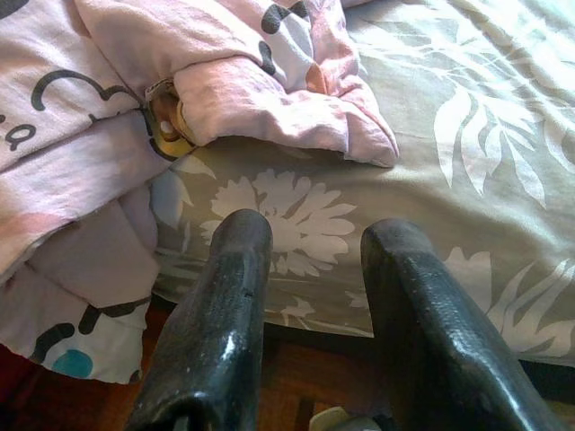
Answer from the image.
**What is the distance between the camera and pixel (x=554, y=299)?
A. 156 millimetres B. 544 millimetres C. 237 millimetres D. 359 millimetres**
C

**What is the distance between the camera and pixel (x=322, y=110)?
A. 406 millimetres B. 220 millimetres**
B

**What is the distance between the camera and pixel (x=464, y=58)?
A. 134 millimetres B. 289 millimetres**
B

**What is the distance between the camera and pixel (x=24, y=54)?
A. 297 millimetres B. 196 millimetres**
B

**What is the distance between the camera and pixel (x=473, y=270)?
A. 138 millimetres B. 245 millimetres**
B

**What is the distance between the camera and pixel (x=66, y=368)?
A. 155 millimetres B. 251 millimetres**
B

